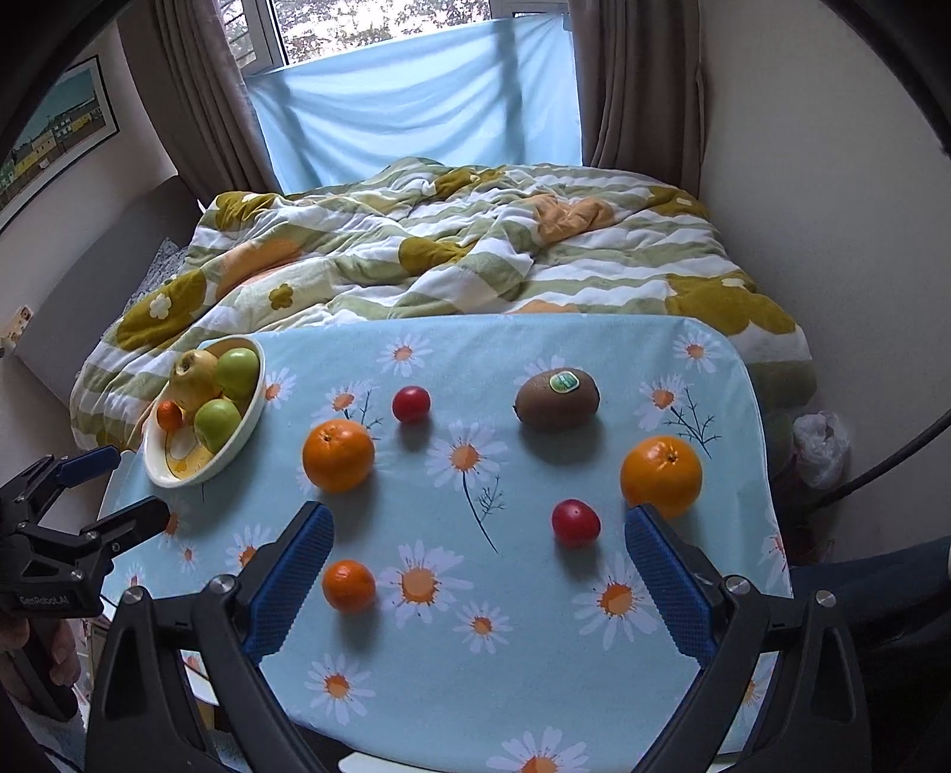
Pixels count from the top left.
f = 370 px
the green apple located at x=216, y=420 to the kiwi located at x=559, y=398 dist (inches) = 11.9
width of the kiwi in scene (inches) = 1.8
measured depth of the kiwi (inches) = 10.3
the kiwi actual length (inches) = 2.6
